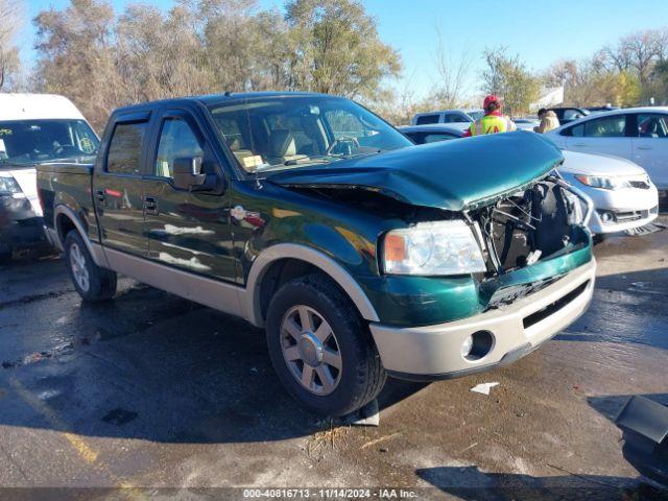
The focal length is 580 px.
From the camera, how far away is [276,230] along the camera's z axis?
340cm

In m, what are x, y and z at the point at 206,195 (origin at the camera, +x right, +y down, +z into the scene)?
(-0.85, -0.37, 3.88)

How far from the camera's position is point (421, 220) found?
2.96m

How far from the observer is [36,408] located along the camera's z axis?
152 inches

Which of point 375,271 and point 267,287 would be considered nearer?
point 375,271

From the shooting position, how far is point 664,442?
2244 mm

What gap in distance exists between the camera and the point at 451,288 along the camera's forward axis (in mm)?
2850

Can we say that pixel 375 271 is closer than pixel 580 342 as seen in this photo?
Yes

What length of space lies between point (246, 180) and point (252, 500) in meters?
1.89

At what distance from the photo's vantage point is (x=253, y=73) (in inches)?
1064

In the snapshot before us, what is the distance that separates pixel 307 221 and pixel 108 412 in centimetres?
185

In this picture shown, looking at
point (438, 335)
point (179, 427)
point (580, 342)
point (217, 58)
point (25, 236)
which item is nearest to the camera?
point (438, 335)

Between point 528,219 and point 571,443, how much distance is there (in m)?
1.38

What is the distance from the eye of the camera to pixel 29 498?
2.89 metres

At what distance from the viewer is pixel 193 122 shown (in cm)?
411

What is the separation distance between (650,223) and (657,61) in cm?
5913

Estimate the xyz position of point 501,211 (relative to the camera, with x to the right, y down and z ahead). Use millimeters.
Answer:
(1010, -236, 3498)

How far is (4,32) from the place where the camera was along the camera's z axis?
26.9 meters

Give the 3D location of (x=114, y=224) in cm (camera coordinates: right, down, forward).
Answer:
(-191, -22, 504)

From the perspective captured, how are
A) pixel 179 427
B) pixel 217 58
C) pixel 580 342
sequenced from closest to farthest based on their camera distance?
pixel 179 427
pixel 580 342
pixel 217 58

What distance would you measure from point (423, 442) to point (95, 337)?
3234mm

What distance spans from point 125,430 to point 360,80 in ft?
85.1

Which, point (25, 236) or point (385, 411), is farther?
point (25, 236)
